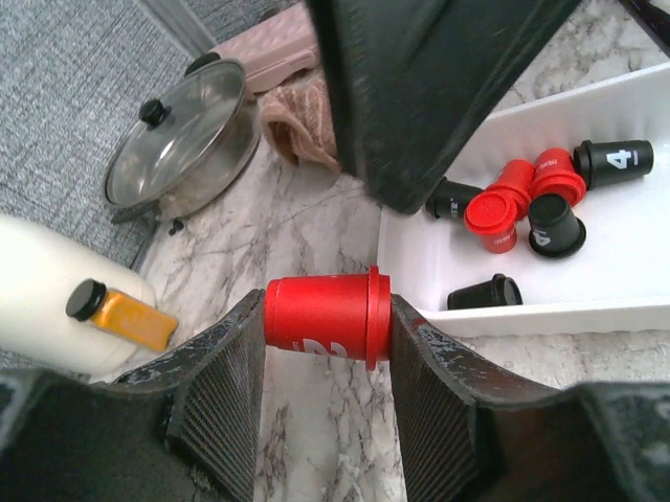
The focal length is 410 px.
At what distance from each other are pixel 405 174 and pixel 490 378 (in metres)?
0.05

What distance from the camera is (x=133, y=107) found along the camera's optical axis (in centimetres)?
68.7

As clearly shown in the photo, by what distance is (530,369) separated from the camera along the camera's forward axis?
0.26 meters

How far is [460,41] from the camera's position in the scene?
0.296 feet

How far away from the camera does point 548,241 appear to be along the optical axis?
10.96 inches

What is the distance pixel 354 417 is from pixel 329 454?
0.03 metres

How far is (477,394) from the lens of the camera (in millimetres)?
62

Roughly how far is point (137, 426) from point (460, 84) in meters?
0.09

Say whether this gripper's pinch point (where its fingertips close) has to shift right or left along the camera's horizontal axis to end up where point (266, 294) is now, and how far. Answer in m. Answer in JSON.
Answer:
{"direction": "left", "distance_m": 0.018}

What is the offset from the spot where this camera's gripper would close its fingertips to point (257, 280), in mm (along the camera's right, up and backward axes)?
(-78, -13, -296)

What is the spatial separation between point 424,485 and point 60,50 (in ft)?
2.44

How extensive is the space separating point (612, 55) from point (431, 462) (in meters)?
0.42

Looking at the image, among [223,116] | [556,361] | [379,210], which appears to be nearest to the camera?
[556,361]

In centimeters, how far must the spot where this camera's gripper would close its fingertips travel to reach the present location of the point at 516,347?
18.5

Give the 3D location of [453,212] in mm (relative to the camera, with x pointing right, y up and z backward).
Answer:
(98, 33, -337)

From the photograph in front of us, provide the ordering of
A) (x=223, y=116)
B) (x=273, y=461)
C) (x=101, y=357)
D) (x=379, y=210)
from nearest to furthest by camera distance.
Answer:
(x=273, y=461), (x=379, y=210), (x=101, y=357), (x=223, y=116)

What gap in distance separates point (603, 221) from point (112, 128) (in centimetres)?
68.1

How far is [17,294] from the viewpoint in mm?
388

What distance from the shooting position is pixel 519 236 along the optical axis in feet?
1.03

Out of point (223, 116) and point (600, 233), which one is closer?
point (600, 233)

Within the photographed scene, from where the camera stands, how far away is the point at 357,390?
1.047 feet

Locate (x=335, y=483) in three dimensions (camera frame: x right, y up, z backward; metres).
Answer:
(0.001, -0.165, -0.291)

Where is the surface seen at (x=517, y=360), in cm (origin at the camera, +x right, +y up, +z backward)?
(12.1, -7.2, -27.1)

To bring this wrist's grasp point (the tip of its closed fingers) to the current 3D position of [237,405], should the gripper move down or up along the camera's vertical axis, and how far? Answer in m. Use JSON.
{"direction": "down", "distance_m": 0.017}

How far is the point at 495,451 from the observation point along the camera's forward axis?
5.5 centimetres
